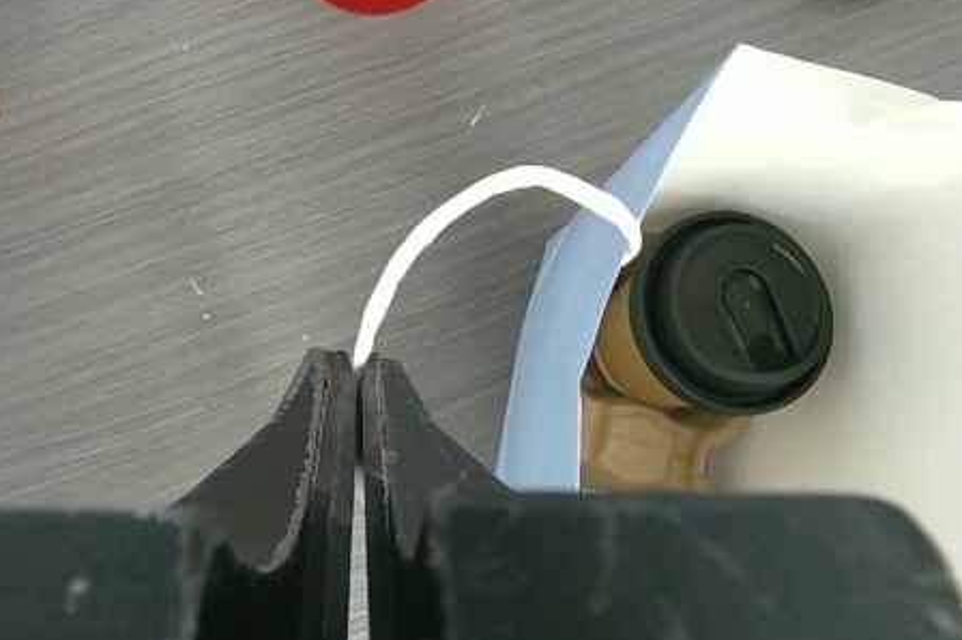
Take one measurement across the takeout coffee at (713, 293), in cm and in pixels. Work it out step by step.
Actual size ≈ 8.4 cm
Endpoints: (713, 213), (713, 415)
Size in the image = 415 − 213 = 202 px
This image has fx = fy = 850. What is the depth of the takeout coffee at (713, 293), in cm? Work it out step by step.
Depth = focal length × actual size ÷ size in the image = 850 × 8.4 ÷ 202 = 35.3 cm
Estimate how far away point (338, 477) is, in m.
0.093
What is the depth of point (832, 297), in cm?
35.3
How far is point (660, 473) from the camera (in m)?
0.419
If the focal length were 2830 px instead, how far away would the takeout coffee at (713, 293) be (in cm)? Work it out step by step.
Depth = focal length × actual size ÷ size in the image = 2830 × 8.4 ÷ 202 = 117.7 cm
